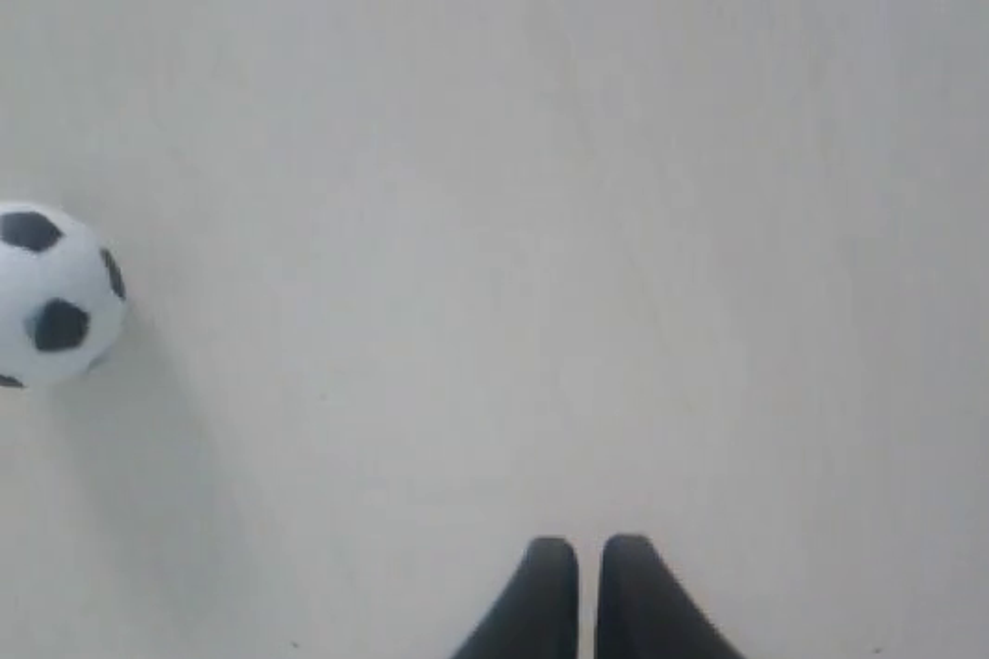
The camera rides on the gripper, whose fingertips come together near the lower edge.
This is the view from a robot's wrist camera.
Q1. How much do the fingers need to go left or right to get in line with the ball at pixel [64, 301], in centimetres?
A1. Left: 9.6 centimetres.

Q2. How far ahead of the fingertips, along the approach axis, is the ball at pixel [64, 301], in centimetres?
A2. 6.1 centimetres.

